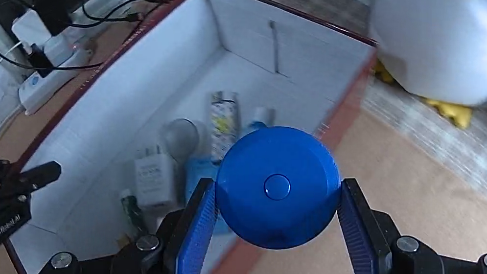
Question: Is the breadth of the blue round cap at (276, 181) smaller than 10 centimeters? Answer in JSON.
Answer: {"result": true}

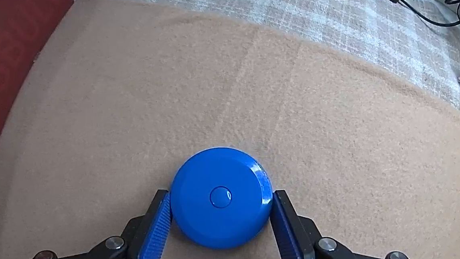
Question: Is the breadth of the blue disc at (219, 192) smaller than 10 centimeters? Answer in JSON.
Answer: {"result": true}

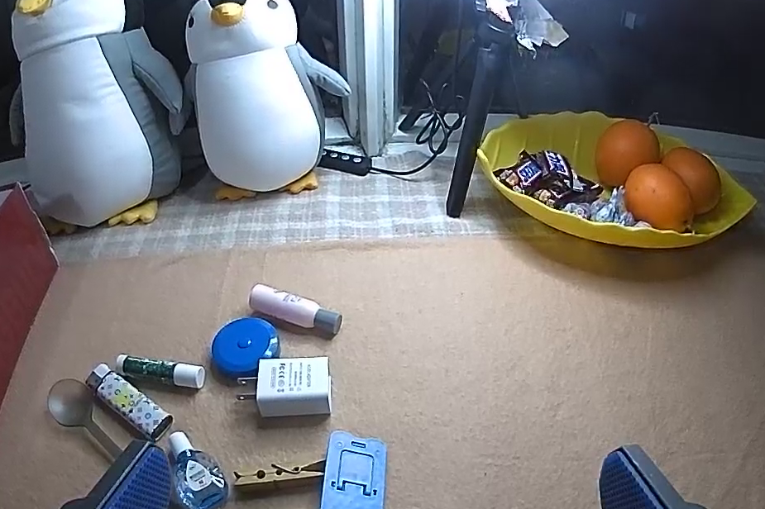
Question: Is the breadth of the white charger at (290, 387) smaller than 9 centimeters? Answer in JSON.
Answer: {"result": true}

